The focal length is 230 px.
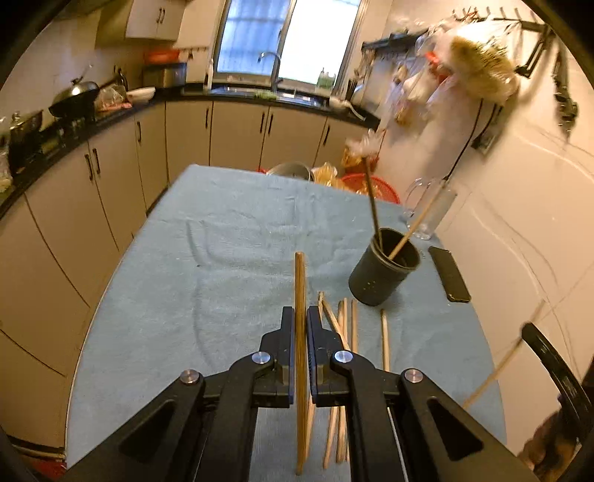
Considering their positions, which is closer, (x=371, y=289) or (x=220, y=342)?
(x=220, y=342)

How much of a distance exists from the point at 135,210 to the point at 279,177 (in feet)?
3.676

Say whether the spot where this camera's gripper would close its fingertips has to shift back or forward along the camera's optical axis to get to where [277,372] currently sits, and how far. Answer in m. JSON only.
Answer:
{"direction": "back", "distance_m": 0.055}

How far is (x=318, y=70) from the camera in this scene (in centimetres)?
145.6

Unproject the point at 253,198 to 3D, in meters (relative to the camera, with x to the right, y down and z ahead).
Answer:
(-0.092, -0.122, 0.474)

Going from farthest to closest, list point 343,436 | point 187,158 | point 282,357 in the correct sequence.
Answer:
point 187,158
point 343,436
point 282,357

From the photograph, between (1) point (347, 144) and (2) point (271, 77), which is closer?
(1) point (347, 144)

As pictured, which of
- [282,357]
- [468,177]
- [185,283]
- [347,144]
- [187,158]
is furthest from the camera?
[187,158]

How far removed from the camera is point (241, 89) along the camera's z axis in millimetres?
1349

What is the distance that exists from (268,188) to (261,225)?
140mm

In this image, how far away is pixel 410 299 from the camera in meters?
0.376

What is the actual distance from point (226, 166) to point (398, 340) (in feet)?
5.043

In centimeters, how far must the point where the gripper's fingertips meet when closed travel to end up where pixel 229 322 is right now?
17.6

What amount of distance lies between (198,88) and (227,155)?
26.43 inches

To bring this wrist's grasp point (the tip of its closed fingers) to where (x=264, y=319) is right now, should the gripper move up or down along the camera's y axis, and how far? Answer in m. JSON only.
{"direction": "down", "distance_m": 0.050}

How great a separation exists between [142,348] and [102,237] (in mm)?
1026

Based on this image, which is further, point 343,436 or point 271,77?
point 271,77

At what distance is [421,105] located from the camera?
724 millimetres

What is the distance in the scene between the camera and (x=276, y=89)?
4.584 ft

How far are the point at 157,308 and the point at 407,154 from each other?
1.128 metres

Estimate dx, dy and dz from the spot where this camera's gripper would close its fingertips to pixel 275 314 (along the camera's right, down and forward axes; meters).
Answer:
(-0.029, 0.046, 0.169)

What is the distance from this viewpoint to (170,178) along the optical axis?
1.508 m

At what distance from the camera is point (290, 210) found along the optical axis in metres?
0.470

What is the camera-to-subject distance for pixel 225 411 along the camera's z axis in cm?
5.2

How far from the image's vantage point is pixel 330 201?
53.6 centimetres

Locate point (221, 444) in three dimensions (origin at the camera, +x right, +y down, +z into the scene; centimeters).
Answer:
(-1.9, 4.8, 4.0)

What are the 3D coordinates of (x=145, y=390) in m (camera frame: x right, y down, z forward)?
(-0.171, 0.154, 0.181)
